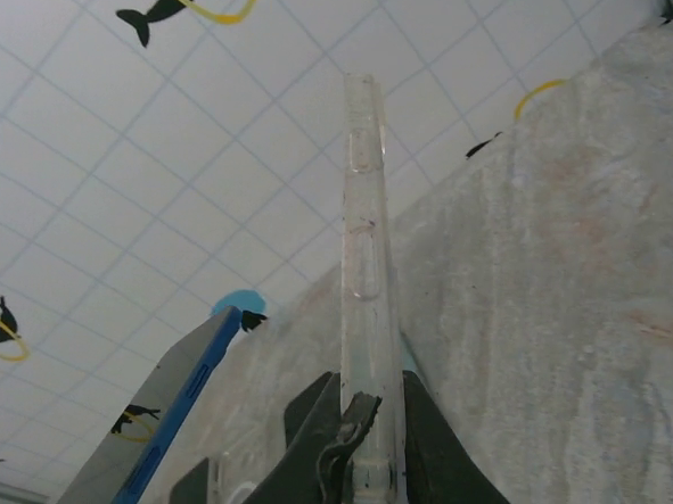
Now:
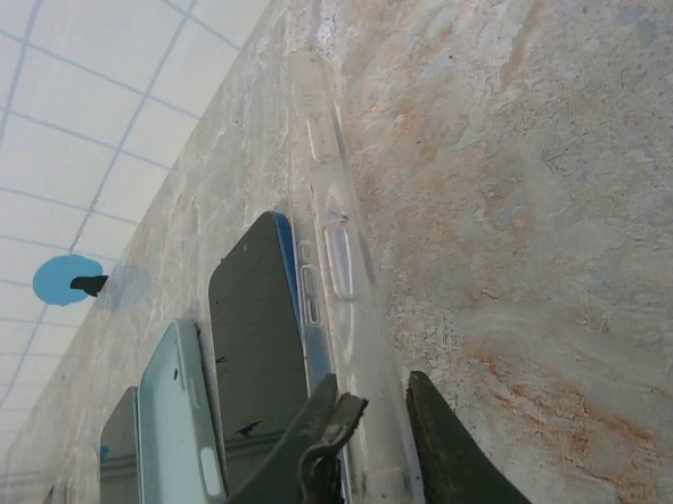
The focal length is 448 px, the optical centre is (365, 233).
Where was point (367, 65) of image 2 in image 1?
[553, 199]
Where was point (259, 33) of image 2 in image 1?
[457, 175]
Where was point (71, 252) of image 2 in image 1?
[254, 289]
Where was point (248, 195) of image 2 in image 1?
[453, 258]
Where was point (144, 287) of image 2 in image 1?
[327, 316]
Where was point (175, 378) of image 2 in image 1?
hidden
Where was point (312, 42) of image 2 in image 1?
[508, 185]
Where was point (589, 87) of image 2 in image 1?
out of view
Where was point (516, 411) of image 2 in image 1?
[655, 334]
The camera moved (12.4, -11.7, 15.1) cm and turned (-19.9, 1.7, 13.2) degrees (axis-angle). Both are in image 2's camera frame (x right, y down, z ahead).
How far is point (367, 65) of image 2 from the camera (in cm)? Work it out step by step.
Same point in image 1: (553, 199)
Lens distortion: small
With the camera's turn undone = (553, 199) rotated by (19.9, -1.7, -13.2) degrees = (524, -13)
Shift in x = 524 - 367 = 157 px
Pixels from centre = 524 - 365 = 159 px
Depth = (focal length * move right - pixels from centre * move ahead) / shift = (448 * 12.4 - 159 * 15.1) / 157 = (5555.2 - 2400.9) / 157 = 3154.3 / 157 = 20.1 cm
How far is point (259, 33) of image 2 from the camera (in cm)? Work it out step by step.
Same point in image 1: (457, 175)
Lens distortion: small
With the camera's turn undone = (457, 175) rotated by (19.9, -1.7, -13.2) degrees = (417, -17)
Shift in x = 417 - 259 = 158 px
Pixels from centre = 417 - 365 = 52 px
Depth = (focal length * move right - pixels from centre * move ahead) / shift = (448 * 12.4 - 52 * 15.1) / 158 = (5555.2 - 785.2) / 158 = 4770 / 158 = 30.2 cm
